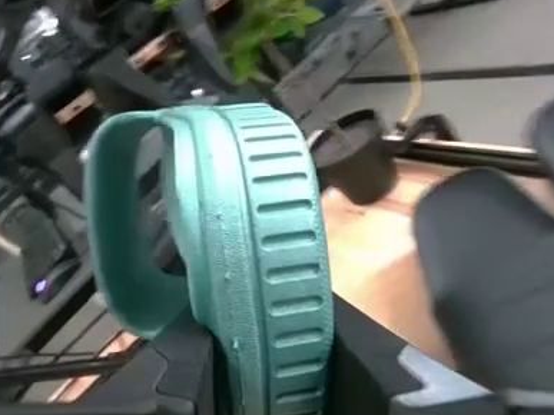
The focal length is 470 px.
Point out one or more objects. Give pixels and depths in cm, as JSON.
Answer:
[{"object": "strap", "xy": [255, 401], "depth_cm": 8.1}]

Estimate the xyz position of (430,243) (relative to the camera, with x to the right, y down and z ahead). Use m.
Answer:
(0.099, 0.024, 0.317)

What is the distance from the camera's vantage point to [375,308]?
1.173 ft

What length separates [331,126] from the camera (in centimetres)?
72.0

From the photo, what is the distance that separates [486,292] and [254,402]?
7.28 inches

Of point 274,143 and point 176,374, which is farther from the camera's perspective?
point 274,143

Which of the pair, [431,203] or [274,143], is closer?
[274,143]

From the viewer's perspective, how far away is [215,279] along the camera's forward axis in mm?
79

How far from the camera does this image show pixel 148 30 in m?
0.351

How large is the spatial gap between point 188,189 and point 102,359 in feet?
2.319

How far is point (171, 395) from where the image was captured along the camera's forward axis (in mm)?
58

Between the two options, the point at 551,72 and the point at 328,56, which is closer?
the point at 551,72

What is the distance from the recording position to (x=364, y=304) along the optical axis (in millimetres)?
366

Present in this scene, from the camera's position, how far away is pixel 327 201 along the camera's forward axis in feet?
2.567

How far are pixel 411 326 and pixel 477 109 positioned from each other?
90.86 inches

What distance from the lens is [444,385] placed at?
6.5 centimetres

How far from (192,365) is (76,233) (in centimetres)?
122.5

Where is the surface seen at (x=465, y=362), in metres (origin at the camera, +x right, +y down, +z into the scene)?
(0.090, 0.075, 0.232)
